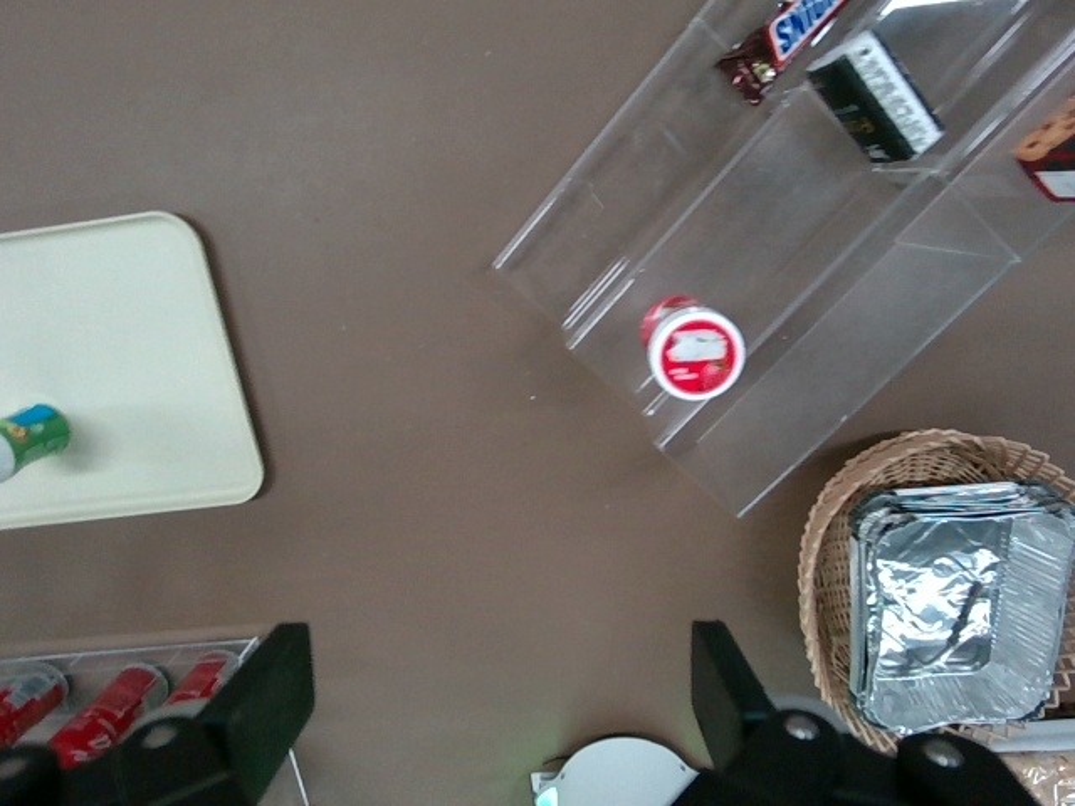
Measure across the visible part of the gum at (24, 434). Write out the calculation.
Real size ≈ 4.6 cm
Edge pixels: (13, 413), (38, 459)
Size in pixels = √((38 − 13)² + (459 − 413)²) = 52 px
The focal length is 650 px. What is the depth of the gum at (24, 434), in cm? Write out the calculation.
Distance = focal length × real size ÷ size in pixels = 650 × 4.6 ÷ 52 = 57.5 cm
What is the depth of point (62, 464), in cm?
60.9
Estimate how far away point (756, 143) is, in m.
0.468
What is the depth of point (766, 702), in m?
0.105
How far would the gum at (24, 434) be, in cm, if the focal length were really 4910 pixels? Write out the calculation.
Distance = focal length × real size ÷ size in pixels = 4910 × 4.6 ÷ 52 = 434.3 cm
